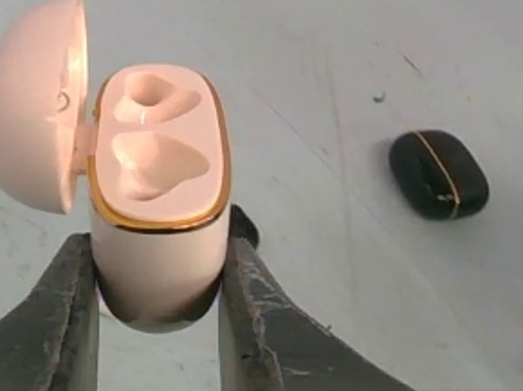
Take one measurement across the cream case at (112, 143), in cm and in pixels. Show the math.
True span ~ 5.2 cm
Edge pixels: (9, 29), (221, 264)
Apparent span = sqrt((221 - 9)**2 + (264 - 29)**2) = 316 px
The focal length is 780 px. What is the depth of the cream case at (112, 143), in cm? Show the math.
Depth = focal length * true span / apparent span = 780 * 5.2 / 316 = 12.8 cm
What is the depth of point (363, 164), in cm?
41.6
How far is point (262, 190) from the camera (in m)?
0.387
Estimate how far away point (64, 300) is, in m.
0.110
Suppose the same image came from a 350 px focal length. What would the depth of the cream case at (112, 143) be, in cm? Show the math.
Depth = focal length * true span / apparent span = 350 * 5.2 / 316 = 5.8 cm
